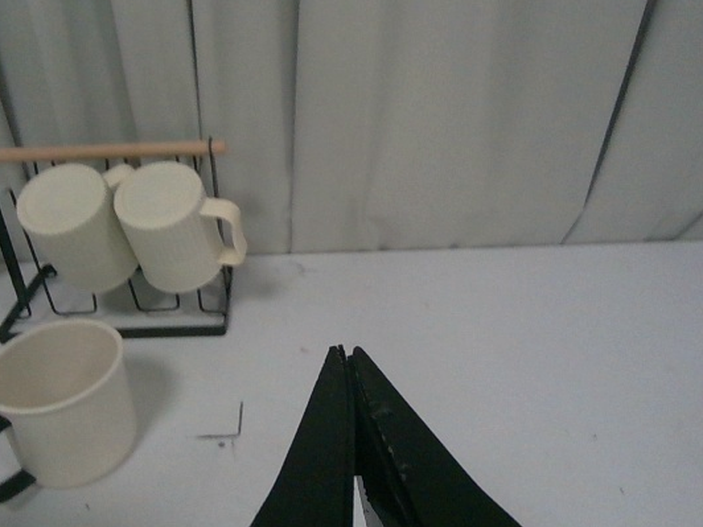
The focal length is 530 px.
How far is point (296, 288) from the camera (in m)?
0.584
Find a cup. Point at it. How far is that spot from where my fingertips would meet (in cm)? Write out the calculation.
Where the fingertips would meet: pixel (323, 357), depth ≈ 10.0 cm
Cup: pixel (53, 385), depth ≈ 40.5 cm
Forward = object depth - fingertip depth = 40.5 - 10.0 = 30.5 cm
Right of the fingertips ≈ -18.5 cm
Down from the fingertips ≈ 9.1 cm
Straight-line distance = √(forward² + right² + down²) = √(30.5² + (-18.5)² + 9.1²) = 36.8 cm
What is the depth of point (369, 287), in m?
0.583
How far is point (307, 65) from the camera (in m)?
0.501
